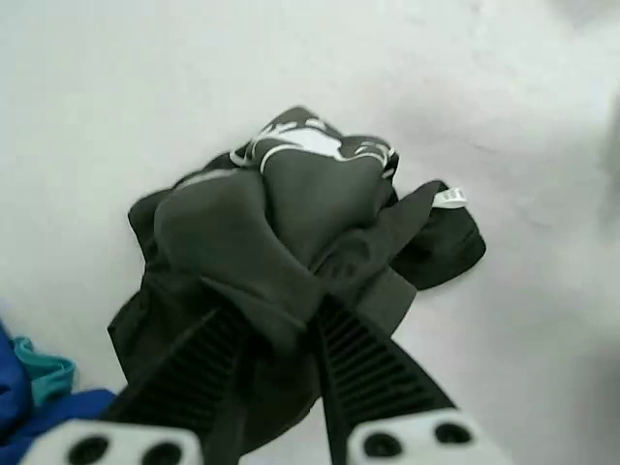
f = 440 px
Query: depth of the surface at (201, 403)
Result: approx. 8.6 cm
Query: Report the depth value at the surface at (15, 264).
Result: approx. 30.5 cm
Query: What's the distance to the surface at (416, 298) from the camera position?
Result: approx. 26.6 cm
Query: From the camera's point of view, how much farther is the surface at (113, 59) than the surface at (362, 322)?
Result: approx. 20.0 cm
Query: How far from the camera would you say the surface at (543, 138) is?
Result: approx. 25.9 cm
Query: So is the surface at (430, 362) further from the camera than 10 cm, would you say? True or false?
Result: true
